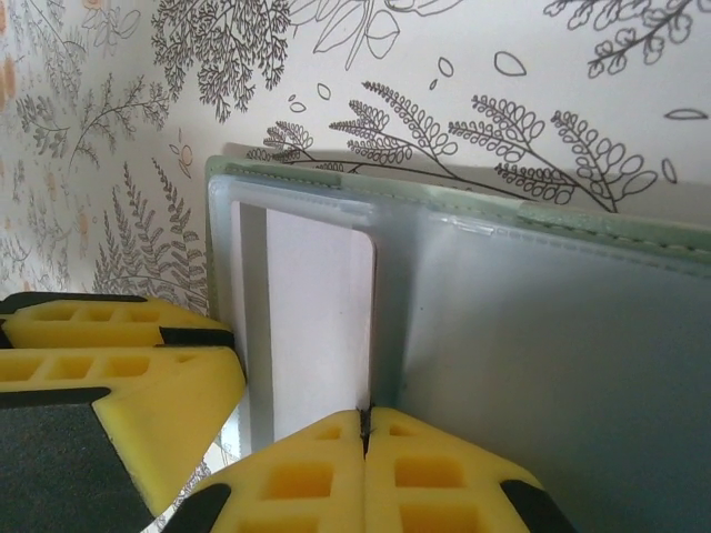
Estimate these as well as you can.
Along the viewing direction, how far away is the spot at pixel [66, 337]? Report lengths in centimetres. 12.1 cm
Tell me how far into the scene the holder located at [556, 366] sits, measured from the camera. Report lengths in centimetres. 7.3 cm
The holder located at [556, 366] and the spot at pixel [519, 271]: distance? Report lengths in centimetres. 1.7 cm
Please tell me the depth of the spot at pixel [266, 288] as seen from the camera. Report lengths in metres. 0.117 m
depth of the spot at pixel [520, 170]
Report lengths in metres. 0.079 m
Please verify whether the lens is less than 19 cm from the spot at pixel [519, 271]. yes
